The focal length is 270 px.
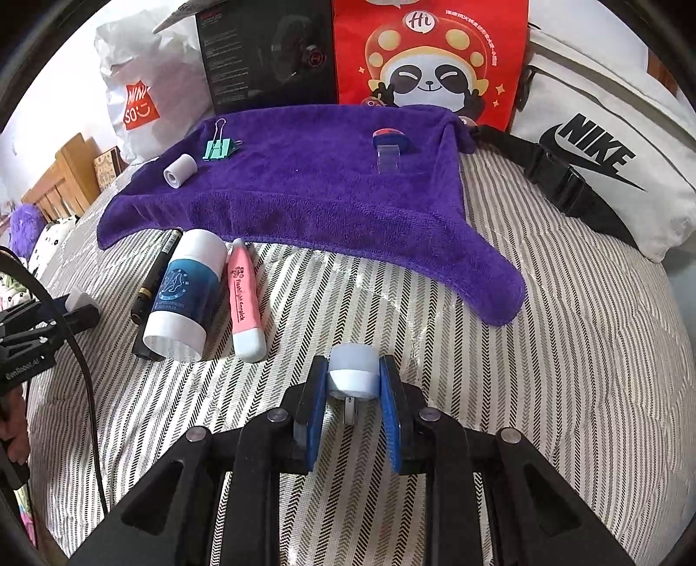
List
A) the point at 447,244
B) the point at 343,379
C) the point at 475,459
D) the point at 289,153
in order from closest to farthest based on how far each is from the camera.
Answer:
the point at 475,459 → the point at 343,379 → the point at 447,244 → the point at 289,153

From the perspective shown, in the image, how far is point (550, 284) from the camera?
0.151 m

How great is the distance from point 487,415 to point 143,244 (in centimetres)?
29.9

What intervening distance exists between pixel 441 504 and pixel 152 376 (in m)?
0.163

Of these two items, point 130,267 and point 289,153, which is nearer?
point 130,267

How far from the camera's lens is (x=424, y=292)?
0.150 m

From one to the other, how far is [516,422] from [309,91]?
41.4 cm

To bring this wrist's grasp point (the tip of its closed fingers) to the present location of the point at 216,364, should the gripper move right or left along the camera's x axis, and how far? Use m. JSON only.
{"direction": "left", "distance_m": 0.076}

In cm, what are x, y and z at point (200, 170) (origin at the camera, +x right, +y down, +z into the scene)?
(-18.0, -14.6, 25.2)

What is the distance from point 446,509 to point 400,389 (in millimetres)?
53

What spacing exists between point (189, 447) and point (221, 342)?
8.5cm

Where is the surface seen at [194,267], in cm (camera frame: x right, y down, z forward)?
(-8.9, -1.6, 12.9)

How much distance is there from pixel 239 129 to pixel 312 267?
27.7 cm

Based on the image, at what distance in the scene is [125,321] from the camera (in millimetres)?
146

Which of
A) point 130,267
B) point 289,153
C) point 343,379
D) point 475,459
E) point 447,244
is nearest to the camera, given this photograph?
point 475,459

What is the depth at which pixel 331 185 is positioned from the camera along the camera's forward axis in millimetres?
209

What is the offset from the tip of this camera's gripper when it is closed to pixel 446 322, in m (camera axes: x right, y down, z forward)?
(0.049, -0.022, 0.010)

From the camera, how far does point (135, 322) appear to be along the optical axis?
0.141m

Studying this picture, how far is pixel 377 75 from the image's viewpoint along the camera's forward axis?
0.788ft

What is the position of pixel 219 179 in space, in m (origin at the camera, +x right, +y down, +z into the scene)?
(-0.139, -0.121, 0.233)

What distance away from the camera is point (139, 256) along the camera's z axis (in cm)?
18.5

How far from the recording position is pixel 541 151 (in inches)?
7.87

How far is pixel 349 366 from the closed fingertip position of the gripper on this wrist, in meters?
0.024

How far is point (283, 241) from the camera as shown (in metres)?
0.174

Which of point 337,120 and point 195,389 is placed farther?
point 337,120

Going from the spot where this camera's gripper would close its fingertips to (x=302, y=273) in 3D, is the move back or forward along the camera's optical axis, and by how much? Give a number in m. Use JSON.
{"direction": "forward", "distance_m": 0.033}
